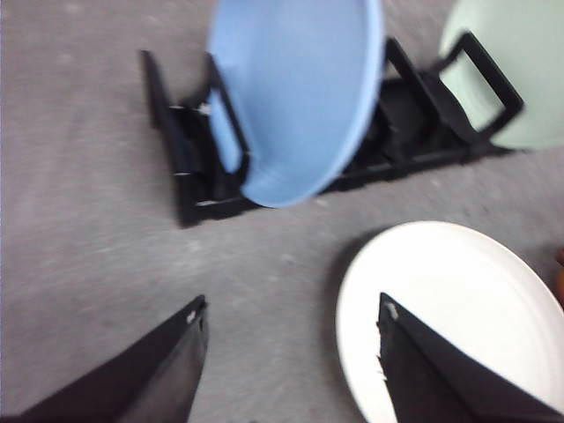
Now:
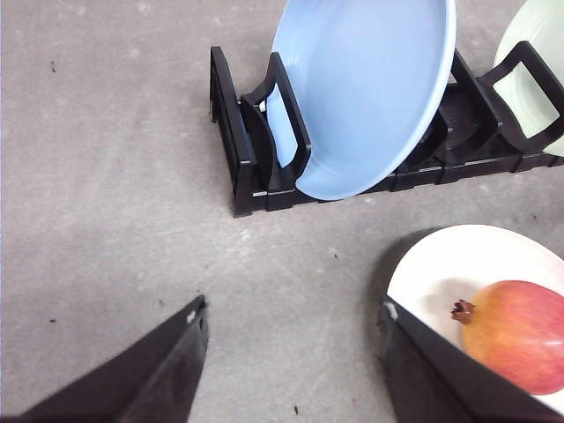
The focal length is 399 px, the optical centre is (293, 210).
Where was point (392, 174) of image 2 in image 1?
[342, 175]
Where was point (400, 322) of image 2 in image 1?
on the gripper
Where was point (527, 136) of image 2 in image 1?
[474, 127]
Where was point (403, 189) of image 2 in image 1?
[353, 189]
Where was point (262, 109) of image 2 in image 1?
[203, 113]
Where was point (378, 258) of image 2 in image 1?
[332, 260]
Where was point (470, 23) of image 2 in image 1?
[418, 12]
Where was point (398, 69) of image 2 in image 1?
[337, 70]
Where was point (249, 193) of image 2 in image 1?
[194, 203]
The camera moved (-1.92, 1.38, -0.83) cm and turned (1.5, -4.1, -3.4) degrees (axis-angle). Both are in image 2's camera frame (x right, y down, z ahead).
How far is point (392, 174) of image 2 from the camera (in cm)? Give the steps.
Same point in image 1: (342, 175)
Lens distortion: small
Without the rotation = (342, 175) rotated by (-1.5, 4.1, 3.4) degrees = (373, 189)
Shift in x = 373 - 392 = -19 px
Pixels from centre = 373 - 293 = 80 px
Depth = (focal length * move right - pixels from centre * move ahead) / shift = (399 * (-1.92) - 80 * (-0.83)) / (-19) = (-766.08 - (-66.4)) / (-19) = -699.68 / (-19) = 36.8 cm
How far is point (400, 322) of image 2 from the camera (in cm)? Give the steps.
Same point in image 1: it moves with the camera, so can't triangulate
Estimated depth ~ 10.5 cm
